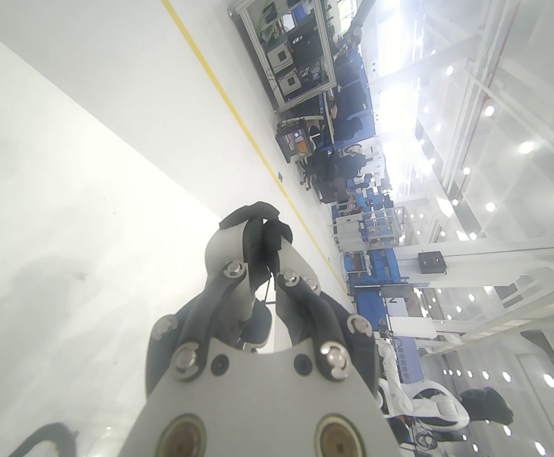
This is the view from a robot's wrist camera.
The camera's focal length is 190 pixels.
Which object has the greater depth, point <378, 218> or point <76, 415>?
point <378, 218>
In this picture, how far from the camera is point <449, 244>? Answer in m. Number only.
6.3
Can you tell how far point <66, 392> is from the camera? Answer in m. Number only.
0.2
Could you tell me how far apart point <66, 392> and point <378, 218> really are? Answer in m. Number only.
6.6
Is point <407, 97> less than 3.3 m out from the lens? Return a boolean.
False
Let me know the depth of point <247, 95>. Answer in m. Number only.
2.2
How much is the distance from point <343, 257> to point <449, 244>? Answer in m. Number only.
3.3
